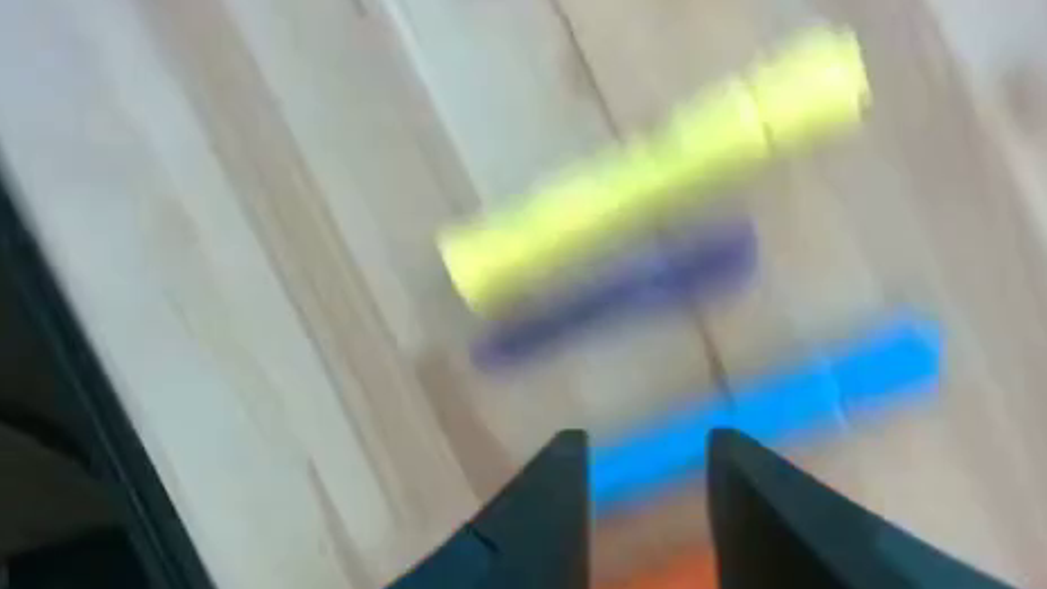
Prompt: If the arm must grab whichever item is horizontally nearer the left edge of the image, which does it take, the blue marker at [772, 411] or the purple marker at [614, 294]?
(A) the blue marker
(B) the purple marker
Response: (B)

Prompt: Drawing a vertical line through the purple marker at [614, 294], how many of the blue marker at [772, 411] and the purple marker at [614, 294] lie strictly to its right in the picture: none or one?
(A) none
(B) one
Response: (B)

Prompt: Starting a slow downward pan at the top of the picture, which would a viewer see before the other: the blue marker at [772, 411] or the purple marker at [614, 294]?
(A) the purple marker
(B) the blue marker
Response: (A)

